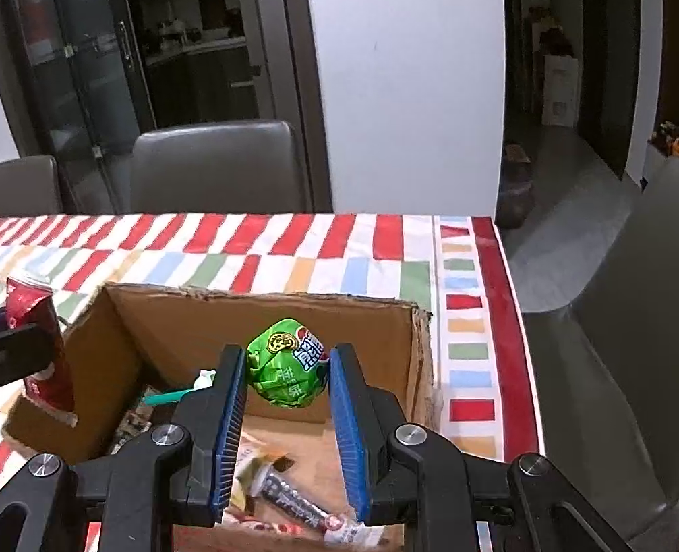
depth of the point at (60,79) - 142.1 centimetres
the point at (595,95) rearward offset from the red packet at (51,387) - 237.4 centimetres
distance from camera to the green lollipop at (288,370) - 11.5 centimetres
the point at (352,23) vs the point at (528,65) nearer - the point at (352,23)
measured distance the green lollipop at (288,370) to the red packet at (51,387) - 10.2 centimetres
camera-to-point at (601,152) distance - 251.9 centimetres
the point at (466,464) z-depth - 7.5 centimetres
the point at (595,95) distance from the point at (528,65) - 72.5 centimetres
